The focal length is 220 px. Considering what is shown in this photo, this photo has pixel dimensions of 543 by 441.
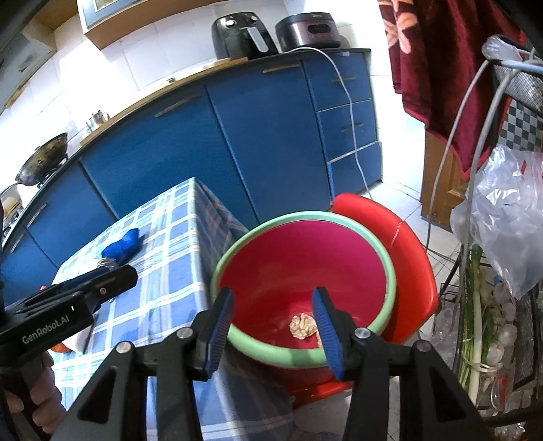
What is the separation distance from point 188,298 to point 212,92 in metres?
0.632

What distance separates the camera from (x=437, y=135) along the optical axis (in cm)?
55.9

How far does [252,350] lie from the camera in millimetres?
177

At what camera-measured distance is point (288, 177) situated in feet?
2.864

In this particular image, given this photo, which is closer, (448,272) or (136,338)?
(136,338)

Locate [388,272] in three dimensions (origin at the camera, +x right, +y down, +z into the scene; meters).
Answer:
(0.148, 0.063, 0.238)

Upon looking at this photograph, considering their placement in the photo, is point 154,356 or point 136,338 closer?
point 154,356

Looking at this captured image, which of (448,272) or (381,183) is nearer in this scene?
(448,272)

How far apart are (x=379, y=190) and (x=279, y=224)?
97.3cm

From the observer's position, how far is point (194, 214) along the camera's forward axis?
0.339 m

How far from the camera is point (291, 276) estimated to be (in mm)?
412

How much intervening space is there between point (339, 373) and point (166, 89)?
71.5cm

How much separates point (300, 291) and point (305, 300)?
31mm

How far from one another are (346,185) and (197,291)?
3.224 ft

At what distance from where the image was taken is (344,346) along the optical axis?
6.8cm

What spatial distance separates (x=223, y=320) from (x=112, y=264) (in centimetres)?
27.4

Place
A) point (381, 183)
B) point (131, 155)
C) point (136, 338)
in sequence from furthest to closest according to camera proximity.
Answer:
point (381, 183) > point (131, 155) > point (136, 338)

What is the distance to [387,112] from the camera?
0.867 m

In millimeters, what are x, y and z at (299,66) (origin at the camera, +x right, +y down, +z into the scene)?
(103, -587, 660)

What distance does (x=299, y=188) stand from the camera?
92.4 cm

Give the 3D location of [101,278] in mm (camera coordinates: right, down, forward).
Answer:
(-121, 38, 113)

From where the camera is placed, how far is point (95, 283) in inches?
4.13

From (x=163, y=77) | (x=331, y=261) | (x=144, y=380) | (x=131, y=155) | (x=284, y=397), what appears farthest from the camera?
(x=163, y=77)
